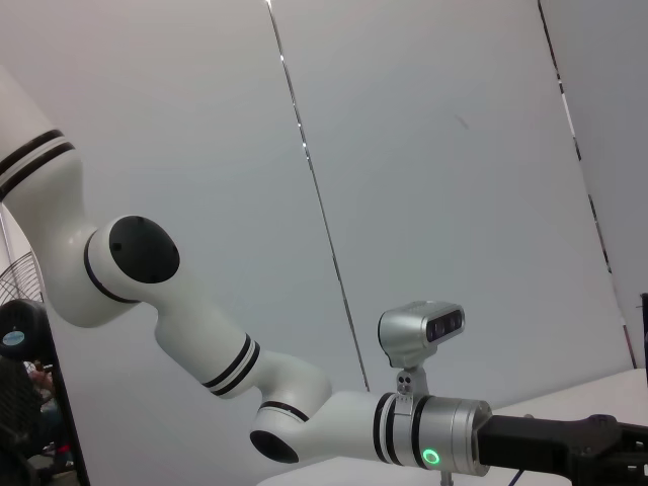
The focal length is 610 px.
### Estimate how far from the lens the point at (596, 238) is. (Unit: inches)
Estimated at 36.9 in.

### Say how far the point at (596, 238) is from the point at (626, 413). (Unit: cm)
Straight line: 26.8 cm.

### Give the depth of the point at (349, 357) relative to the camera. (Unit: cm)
It's 88.7 cm away.

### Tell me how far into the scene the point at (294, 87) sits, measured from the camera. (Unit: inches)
The point at (294, 87) sits about 34.5 in away.

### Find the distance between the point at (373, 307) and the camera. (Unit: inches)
Maybe 35.1 in.

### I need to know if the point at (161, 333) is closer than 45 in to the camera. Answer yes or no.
Yes.

